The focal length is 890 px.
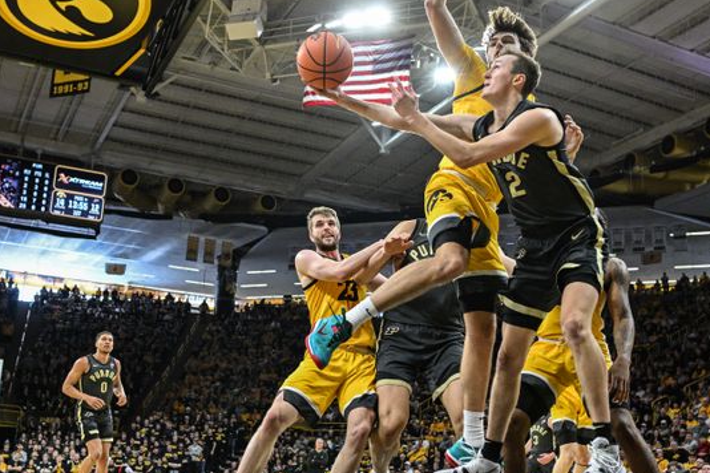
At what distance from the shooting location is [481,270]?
16.2 feet

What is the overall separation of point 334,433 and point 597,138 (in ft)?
39.5

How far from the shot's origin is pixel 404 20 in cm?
1747

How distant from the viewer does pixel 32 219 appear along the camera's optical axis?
804 inches

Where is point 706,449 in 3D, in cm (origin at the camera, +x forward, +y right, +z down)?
(1560, 634, 385)

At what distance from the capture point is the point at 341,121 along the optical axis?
81.9 ft

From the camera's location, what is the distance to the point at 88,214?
20765mm

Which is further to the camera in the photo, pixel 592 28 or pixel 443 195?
pixel 592 28

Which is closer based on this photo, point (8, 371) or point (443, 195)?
point (443, 195)

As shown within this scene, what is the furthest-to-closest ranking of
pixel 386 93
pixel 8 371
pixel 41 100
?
pixel 8 371 → pixel 41 100 → pixel 386 93

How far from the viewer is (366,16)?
17038 millimetres

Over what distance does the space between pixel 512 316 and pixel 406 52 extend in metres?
12.6

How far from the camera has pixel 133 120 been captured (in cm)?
2602

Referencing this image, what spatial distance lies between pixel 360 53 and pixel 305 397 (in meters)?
11.9

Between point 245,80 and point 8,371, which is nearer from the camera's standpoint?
point 245,80

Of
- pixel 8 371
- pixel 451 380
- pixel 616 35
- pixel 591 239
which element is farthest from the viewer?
pixel 8 371

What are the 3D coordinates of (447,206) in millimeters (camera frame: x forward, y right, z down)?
(4879, 510, -165)

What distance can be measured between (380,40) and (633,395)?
11.7 m

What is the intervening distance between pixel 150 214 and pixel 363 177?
24.2 feet

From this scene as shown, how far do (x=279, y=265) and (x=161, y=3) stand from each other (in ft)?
95.8

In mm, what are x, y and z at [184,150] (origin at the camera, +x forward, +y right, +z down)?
(28130, -5290, -2667)

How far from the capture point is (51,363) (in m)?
32.7

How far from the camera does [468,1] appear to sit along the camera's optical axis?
665 inches
